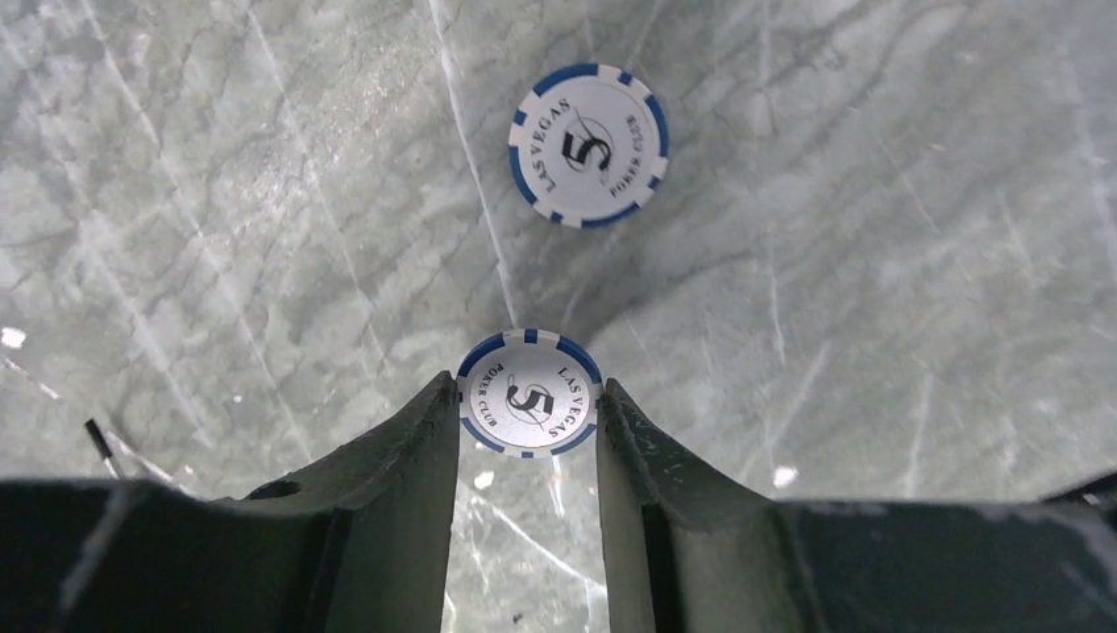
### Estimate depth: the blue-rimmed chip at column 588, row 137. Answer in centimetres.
14.0

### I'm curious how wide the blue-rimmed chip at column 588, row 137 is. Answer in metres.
0.040

